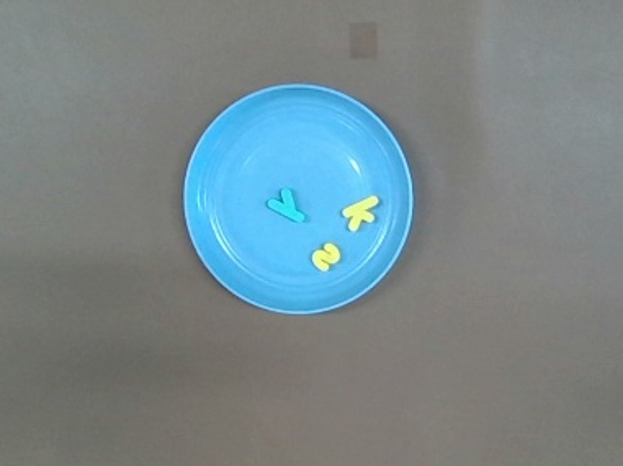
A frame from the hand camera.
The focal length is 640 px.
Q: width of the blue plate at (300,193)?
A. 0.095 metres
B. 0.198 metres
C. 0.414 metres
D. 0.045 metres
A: B
